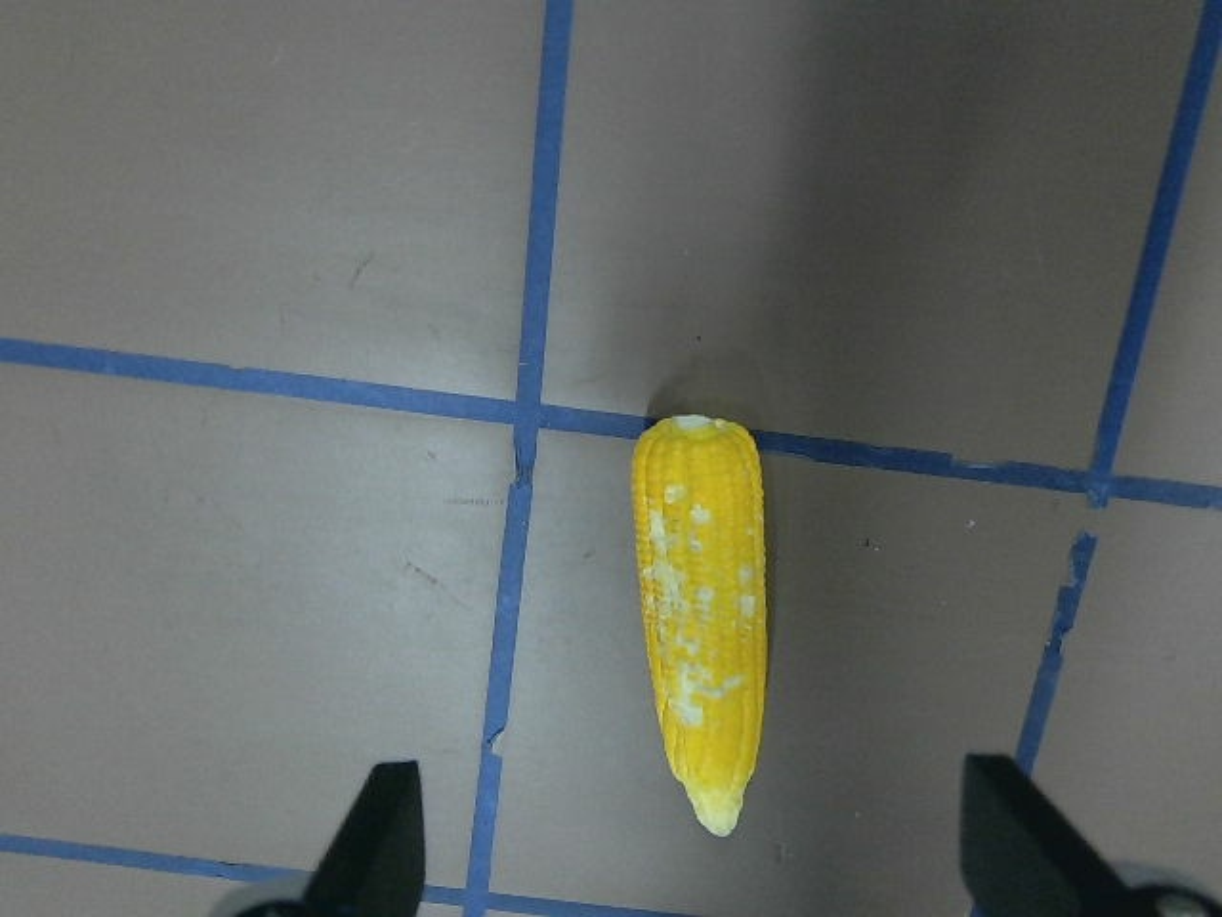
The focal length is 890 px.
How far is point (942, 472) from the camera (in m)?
0.36
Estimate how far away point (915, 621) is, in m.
0.38
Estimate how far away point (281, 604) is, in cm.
37.8
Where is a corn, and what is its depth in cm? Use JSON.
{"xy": [697, 488], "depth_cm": 31.8}
